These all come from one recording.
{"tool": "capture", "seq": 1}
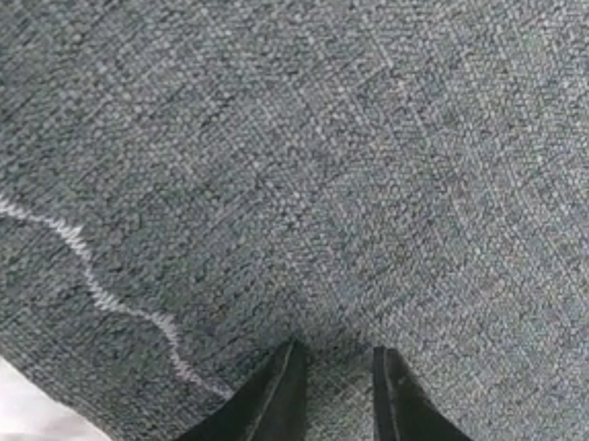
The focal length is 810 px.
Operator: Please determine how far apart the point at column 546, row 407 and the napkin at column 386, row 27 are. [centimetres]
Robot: 10 cm.
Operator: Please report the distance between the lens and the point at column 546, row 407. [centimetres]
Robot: 18 cm.
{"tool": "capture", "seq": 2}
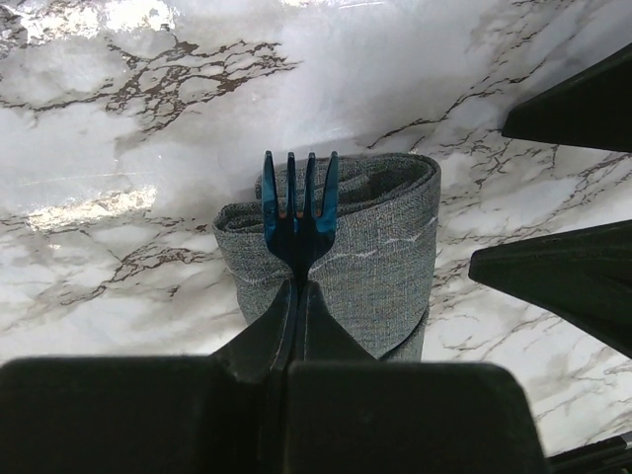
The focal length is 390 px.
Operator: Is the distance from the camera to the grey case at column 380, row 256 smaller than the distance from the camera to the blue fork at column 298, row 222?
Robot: No.
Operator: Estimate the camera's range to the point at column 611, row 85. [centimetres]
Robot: 14 cm.
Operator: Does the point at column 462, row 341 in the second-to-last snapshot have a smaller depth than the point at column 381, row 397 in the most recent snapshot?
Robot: No.
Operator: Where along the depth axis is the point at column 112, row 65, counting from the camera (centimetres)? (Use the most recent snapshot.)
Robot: 13 cm.
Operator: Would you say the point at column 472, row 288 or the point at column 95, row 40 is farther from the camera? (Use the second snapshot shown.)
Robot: The point at column 472, row 288.
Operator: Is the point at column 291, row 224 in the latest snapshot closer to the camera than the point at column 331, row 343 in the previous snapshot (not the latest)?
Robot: Yes.
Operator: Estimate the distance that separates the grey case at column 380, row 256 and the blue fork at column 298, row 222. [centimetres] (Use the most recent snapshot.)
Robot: 4 cm.
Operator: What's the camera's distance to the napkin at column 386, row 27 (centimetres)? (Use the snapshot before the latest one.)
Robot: 13 cm.
